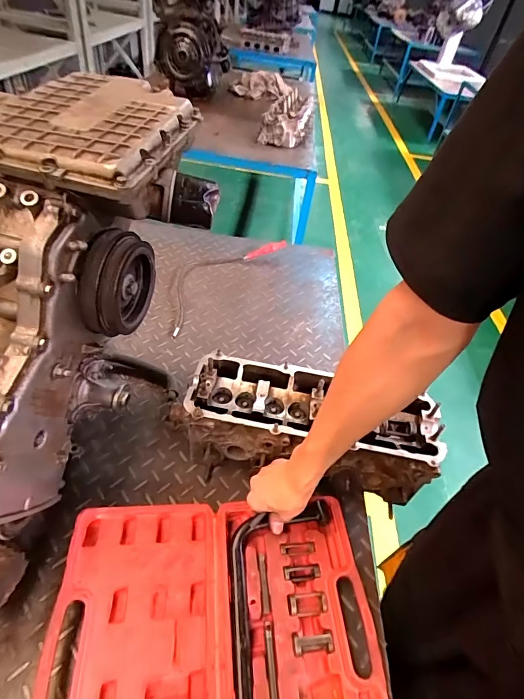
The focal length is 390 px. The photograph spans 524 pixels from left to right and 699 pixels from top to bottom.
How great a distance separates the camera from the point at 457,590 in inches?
17.72

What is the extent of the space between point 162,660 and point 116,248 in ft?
1.658

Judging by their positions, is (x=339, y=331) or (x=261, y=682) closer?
(x=261, y=682)

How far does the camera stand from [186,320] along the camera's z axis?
0.920 m

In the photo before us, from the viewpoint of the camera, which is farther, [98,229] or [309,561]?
[309,561]

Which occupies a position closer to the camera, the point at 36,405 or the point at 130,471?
the point at 36,405

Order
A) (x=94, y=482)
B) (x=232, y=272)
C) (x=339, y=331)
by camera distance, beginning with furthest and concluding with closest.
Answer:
1. (x=232, y=272)
2. (x=339, y=331)
3. (x=94, y=482)

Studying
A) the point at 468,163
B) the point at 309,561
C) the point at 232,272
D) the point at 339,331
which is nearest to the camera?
the point at 468,163

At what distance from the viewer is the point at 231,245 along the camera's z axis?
3.820 feet

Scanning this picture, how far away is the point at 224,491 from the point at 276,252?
719 mm

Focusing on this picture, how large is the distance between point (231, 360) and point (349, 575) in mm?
366

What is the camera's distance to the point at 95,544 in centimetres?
54.1

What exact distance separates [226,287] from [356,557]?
69.5 cm

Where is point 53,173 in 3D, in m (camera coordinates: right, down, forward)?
(-0.223, -0.188, 0.416)

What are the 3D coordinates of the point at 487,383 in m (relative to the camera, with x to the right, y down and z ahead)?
(0.201, 0.030, 0.347)

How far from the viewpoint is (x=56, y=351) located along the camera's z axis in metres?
0.483

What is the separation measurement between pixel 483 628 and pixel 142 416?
1.871 feet

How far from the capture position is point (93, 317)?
1.670ft

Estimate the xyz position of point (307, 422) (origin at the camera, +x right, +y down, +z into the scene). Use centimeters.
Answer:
(7.2, 11.6, 62.0)

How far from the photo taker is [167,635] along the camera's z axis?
486mm

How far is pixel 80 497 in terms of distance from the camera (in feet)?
1.990

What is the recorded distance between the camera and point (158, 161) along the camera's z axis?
1.555 feet

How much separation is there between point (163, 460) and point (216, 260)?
24.66 inches
